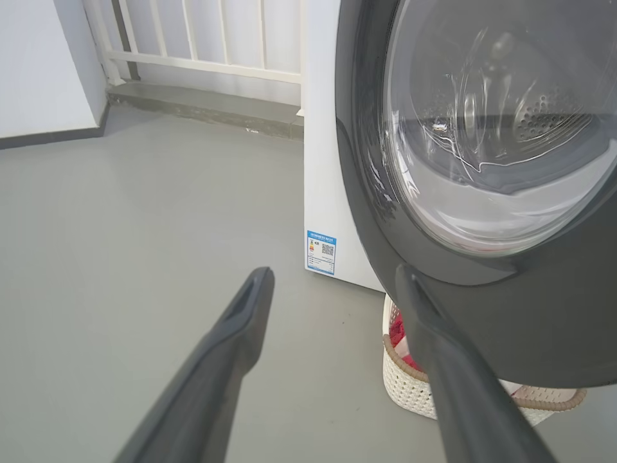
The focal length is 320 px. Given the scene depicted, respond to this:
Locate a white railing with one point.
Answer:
[207, 64]

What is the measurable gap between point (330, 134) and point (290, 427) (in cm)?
47.6

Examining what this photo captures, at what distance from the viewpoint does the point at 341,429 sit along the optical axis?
1.603ft

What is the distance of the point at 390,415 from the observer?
1.652 feet

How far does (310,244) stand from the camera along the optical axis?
27.41 inches

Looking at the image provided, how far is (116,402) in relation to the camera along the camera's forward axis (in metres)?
0.52

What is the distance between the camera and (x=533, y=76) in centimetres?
38.8

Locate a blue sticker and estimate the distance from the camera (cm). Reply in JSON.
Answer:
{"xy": [321, 253], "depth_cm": 70.2}

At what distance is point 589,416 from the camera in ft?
1.57

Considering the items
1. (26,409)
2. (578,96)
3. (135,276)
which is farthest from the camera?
(135,276)

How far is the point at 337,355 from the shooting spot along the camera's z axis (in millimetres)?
591

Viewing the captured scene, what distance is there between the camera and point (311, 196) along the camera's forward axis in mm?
614

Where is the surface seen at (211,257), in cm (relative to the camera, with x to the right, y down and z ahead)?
(-24.2, 6.5, 80.8)

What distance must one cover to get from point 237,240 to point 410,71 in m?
0.59

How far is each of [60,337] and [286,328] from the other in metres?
0.43

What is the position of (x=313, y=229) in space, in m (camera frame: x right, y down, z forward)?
(0.012, -0.004, 0.672)

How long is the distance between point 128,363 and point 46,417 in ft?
0.42

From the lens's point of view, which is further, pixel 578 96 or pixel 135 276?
pixel 135 276

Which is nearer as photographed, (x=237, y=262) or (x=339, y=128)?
(x=339, y=128)
